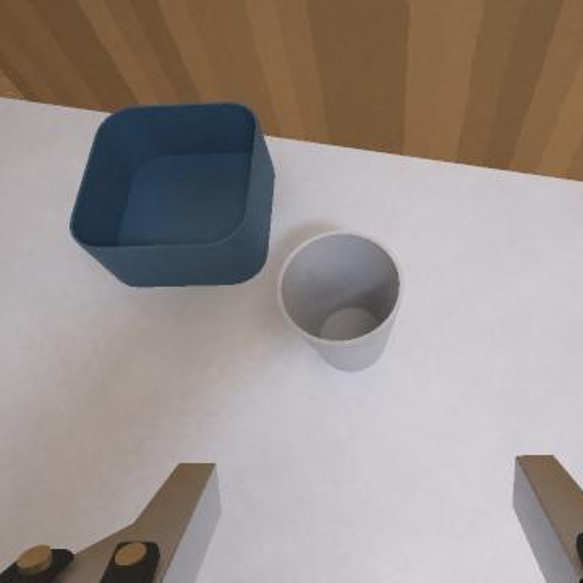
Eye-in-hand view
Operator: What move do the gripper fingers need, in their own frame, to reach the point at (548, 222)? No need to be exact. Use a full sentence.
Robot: Getting the fingertips onto the point at (548, 222) requires moving 18 centimetres to the right, 1 centimetre up and 37 centimetres forward.
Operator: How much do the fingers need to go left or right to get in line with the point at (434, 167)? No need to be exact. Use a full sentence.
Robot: Seen from the wrist camera, the point at (434, 167) is offset from the fingertips by 8 centimetres to the right.
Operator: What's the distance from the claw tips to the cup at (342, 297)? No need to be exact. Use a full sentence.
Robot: Measured at the fingertips, my distance to the cup at (342, 297) is 31 centimetres.
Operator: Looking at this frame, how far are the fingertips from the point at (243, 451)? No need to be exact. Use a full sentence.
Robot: The distance separating the point at (243, 451) from the fingertips is 31 centimetres.
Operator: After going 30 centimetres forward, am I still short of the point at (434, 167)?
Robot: yes
